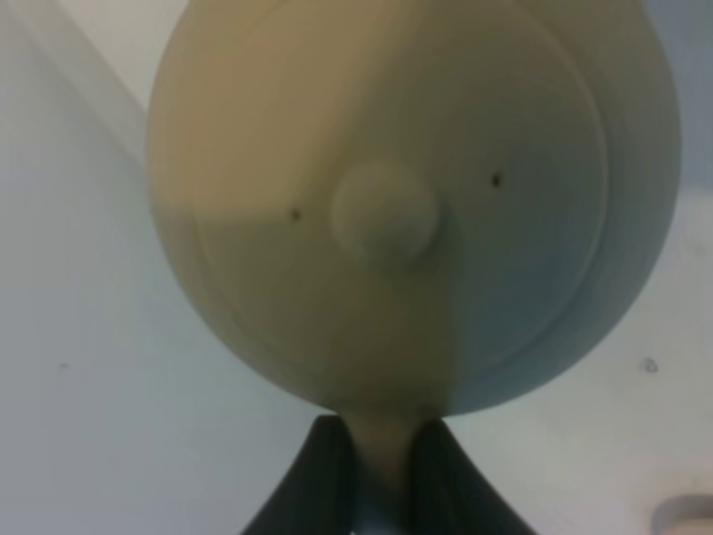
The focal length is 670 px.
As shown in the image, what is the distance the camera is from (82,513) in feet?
1.225

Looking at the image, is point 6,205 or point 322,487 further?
point 6,205

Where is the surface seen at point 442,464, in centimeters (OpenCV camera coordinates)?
(1.2, 2.8, 10.0)

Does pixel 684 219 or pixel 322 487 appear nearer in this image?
pixel 322 487

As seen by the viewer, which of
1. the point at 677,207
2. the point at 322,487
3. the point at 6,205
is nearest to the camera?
the point at 322,487

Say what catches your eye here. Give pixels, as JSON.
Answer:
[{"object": "knobbed lid", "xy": [384, 213]}, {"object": "brown teapot", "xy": [279, 167]}]

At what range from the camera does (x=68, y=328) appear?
360mm

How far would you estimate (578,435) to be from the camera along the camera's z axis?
0.994 ft

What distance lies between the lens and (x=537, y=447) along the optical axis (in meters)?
0.332

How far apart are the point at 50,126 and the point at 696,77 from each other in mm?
303

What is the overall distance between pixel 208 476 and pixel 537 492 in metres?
0.191

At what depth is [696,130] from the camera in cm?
17.4

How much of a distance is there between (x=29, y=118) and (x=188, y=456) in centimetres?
20.5

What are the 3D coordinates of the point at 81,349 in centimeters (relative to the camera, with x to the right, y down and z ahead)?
(-15.0, 4.1, 36.5)

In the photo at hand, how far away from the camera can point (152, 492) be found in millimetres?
391

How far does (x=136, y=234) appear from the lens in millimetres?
384

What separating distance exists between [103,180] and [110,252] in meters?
0.039

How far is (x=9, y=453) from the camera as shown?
0.352 metres
